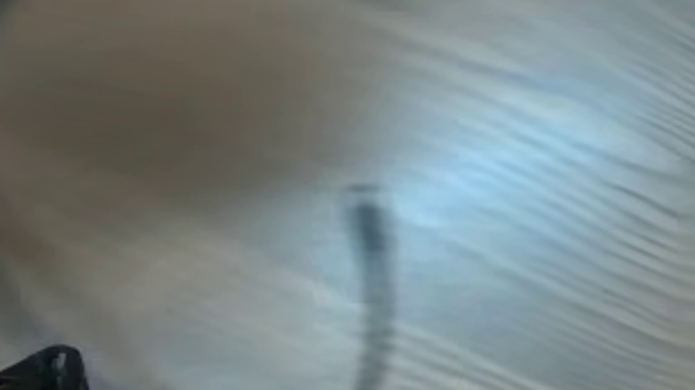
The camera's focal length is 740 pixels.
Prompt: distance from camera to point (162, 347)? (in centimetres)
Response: around 33 centimetres

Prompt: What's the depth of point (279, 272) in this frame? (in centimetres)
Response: around 33 centimetres

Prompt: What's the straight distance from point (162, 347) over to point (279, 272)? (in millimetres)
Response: around 56 millimetres

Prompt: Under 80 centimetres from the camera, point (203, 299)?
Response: yes

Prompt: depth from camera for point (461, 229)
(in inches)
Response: around 13 inches

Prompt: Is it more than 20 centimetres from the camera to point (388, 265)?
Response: yes

